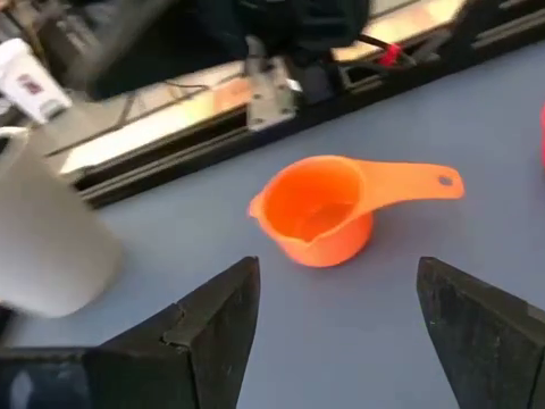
> Quick one: depth of point 224,122?
A. 40.6 centimetres
B. 18.7 centimetres
A
> Quick one: depth of point 397,183?
A. 47.3 centimetres
B. 10.2 centimetres
C. 22.0 centimetres
D. 4.8 centimetres
C
> Quick one: depth of point 444,203?
A. 25.1 centimetres
B. 16.4 centimetres
A
> Quick one: depth of point 246,375?
A. 52.4 centimetres
B. 78.5 centimetres
C. 23.3 centimetres
D. 35.0 centimetres
C
> Quick one: depth of point 89,67?
A. 17.5 centimetres
B. 38.1 centimetres
C. 8.1 centimetres
A
> Quick one: depth of point 9,61?
A. 310.2 centimetres
B. 170.3 centimetres
A
